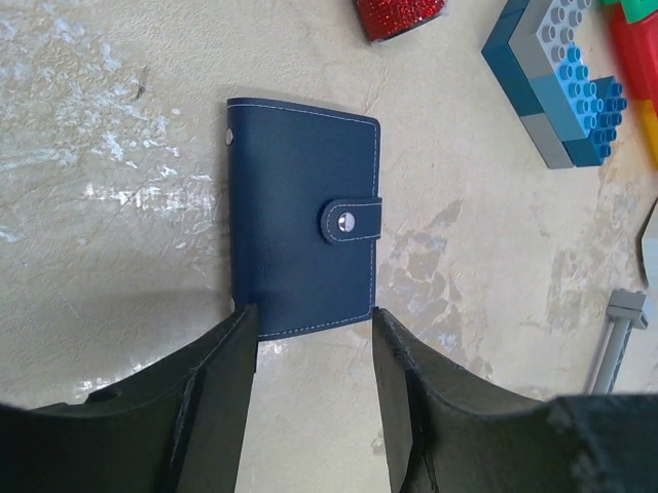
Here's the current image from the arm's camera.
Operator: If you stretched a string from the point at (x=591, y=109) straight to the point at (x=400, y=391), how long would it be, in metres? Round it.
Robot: 0.29 metres
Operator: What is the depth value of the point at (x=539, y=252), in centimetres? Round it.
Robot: 34 centimetres
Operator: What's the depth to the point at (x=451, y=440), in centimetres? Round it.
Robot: 5 centimetres
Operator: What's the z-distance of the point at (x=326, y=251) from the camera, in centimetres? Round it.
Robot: 19 centimetres
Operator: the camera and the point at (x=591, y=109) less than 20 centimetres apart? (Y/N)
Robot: N
